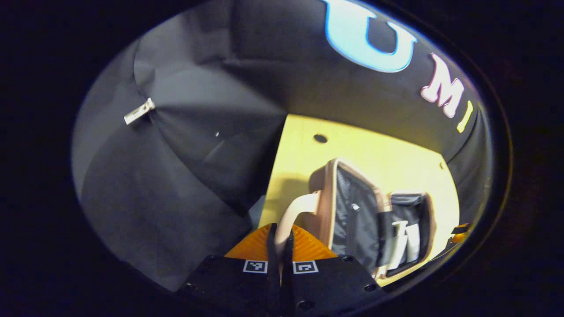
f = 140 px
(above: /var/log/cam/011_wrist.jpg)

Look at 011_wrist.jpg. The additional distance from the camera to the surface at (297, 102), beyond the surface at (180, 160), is 13.2cm.
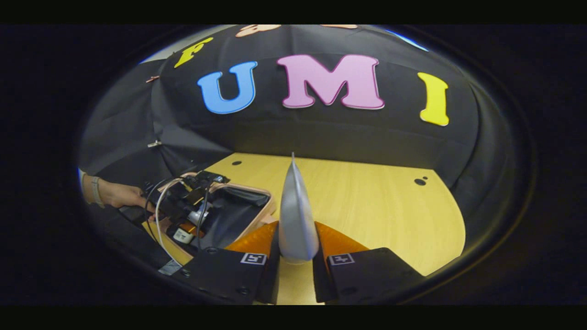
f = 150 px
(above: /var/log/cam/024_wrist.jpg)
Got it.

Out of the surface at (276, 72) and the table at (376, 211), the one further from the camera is the surface at (276, 72).
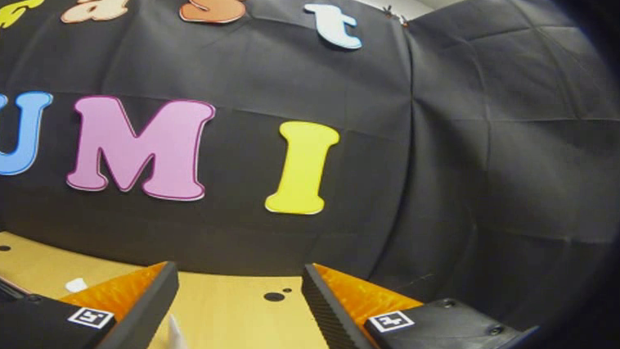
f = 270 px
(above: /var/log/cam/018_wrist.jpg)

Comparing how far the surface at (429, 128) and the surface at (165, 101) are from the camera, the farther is the surface at (429, 128).
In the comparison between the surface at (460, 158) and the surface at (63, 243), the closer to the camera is the surface at (63, 243).
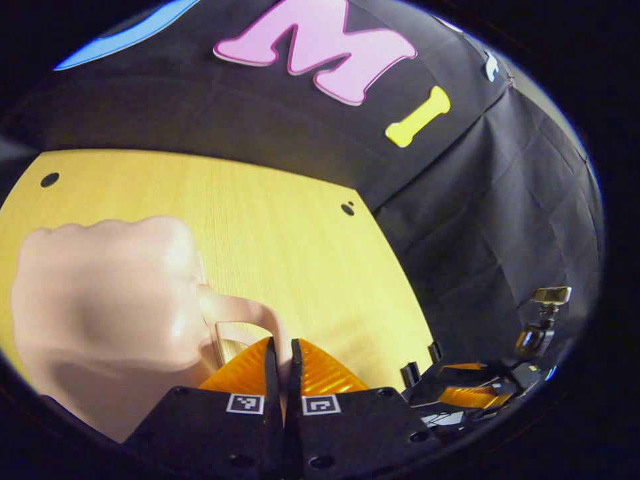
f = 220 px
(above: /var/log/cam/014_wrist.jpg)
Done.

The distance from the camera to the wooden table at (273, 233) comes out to 45.8cm.
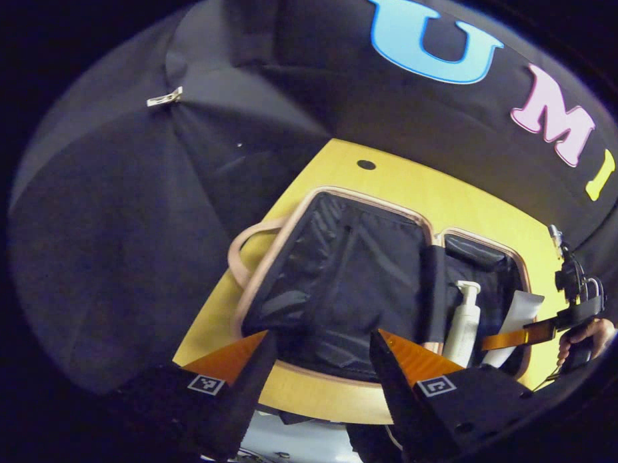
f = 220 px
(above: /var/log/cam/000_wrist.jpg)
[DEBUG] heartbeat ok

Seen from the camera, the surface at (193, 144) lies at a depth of 47.7cm.
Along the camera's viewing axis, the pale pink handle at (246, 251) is 32.8cm out.
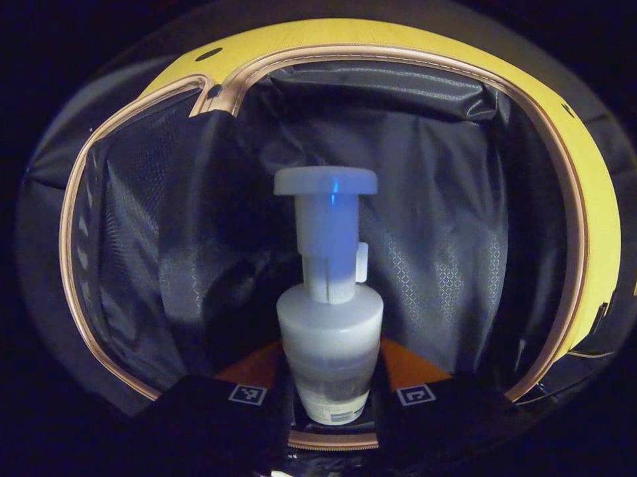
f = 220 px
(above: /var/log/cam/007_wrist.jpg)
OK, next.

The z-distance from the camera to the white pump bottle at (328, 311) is 7.4cm.
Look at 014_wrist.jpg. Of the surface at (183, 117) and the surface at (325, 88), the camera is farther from the surface at (325, 88).
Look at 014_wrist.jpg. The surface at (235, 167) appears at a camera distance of 52.0cm.
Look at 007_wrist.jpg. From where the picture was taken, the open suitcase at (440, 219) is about 11.8cm away.
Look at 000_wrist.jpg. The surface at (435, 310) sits 22.2cm from the camera.
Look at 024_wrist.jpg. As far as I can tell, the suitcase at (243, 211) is 37.7cm from the camera.
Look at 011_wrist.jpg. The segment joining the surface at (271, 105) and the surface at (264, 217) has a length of 45.3cm.
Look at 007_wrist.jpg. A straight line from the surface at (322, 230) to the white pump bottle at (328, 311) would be 3.5cm long.
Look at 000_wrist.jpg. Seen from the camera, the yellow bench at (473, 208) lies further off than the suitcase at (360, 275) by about 20.3cm.
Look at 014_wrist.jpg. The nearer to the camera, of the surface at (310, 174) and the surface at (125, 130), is the surface at (125, 130).
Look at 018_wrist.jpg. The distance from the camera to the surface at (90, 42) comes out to 47.3cm.
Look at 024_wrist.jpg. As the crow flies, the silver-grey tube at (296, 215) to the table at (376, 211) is 36.6cm.
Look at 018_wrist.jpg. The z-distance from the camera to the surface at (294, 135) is 75.0cm.
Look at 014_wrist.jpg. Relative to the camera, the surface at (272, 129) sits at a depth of 44.4cm.
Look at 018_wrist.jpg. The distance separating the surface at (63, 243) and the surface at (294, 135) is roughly 82.7cm.
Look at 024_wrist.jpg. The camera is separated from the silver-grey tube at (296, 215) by 10.4cm.
